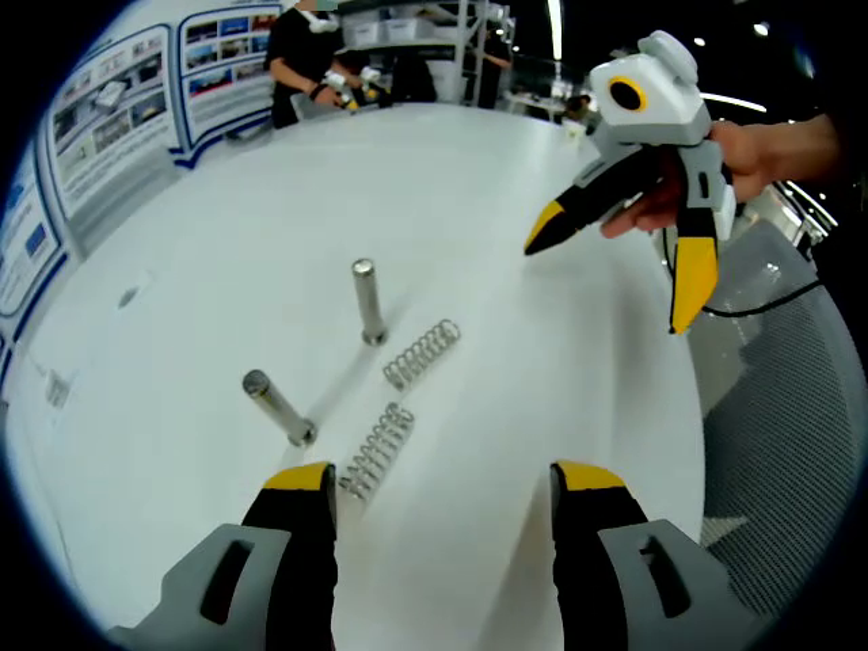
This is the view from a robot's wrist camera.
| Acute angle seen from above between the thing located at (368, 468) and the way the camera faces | 25° |
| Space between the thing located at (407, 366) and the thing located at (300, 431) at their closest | 4.9 centimetres |
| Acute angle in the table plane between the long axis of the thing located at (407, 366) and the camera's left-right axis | 48° |
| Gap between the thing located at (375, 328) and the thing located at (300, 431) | 6.0 centimetres |
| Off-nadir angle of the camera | 41° |
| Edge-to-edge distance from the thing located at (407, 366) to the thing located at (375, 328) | 1.5 centimetres |
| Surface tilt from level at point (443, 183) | 0° |
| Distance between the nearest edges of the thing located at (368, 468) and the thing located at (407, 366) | 1.0 centimetres |
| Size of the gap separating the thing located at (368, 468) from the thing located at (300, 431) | 2.3 centimetres |
